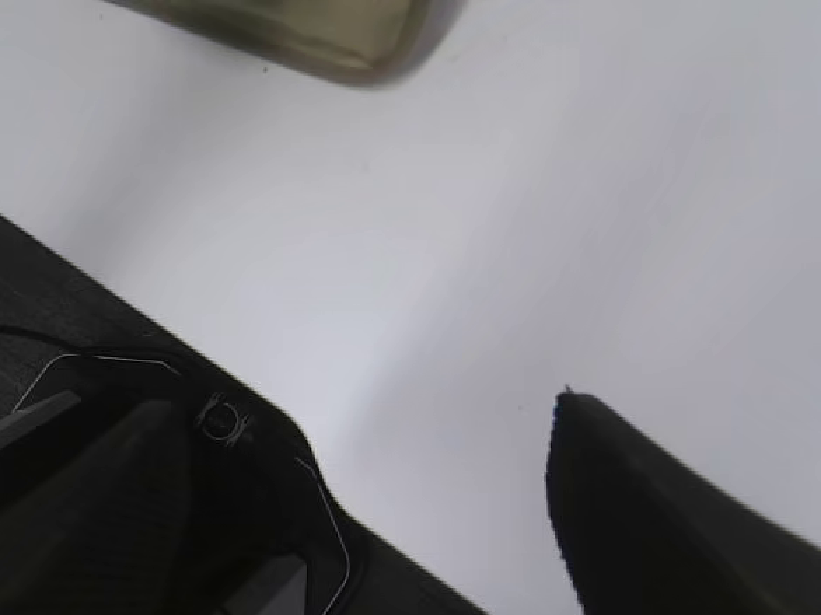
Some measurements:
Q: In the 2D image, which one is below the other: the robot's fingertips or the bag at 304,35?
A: The robot's fingertips
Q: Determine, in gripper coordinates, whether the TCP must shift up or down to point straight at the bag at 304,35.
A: Up
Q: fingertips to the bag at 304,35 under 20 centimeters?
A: No
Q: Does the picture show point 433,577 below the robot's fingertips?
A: Yes
